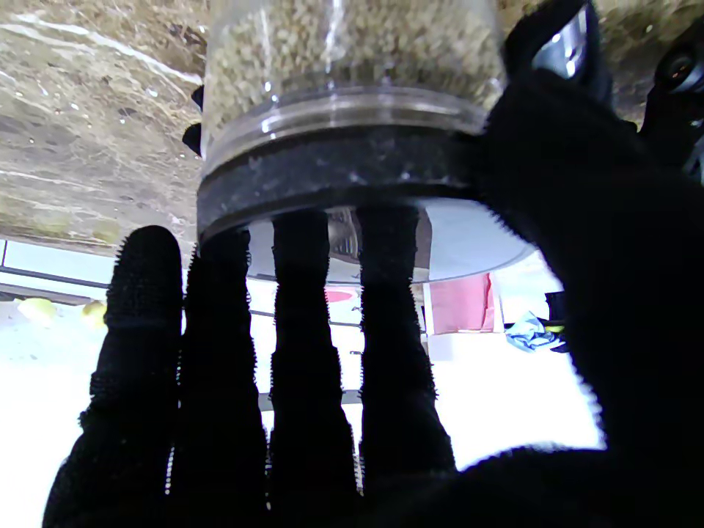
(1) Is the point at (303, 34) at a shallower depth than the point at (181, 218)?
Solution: Yep
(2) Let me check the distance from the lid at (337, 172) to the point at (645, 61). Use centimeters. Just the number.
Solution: 19.4
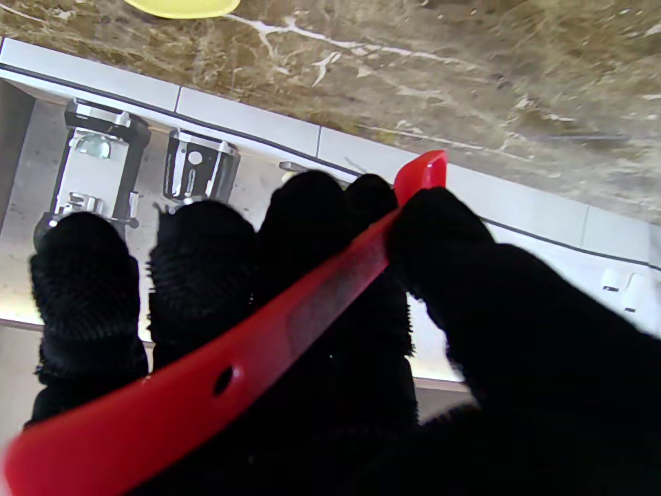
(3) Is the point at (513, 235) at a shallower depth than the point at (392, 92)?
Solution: Nope
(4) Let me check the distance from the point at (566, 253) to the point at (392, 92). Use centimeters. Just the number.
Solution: 71.3
